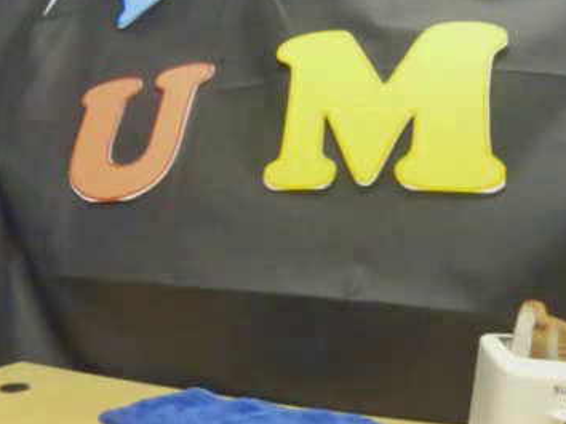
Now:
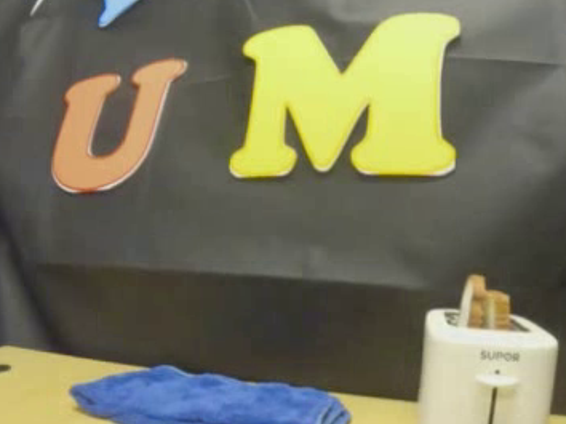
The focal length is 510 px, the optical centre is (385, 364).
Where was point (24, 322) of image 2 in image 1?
[41, 337]
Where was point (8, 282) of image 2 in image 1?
[23, 295]
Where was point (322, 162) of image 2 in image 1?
[364, 176]
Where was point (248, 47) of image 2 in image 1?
[282, 52]
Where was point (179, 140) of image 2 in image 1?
[208, 148]
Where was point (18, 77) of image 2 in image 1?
[32, 79]
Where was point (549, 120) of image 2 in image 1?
out of view
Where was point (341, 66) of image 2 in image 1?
[383, 75]
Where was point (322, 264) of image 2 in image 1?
[364, 283]
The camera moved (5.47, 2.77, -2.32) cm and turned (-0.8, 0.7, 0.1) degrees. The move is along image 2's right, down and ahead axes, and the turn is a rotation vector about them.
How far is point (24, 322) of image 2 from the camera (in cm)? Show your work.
Same point in image 1: (41, 337)
Lens distortion: too large to triangulate
Estimated depth ≈ 91.3 cm
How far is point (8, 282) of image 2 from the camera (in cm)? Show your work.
Same point in image 1: (23, 295)
Lens distortion: too large to triangulate
Estimated depth ≈ 90.0 cm
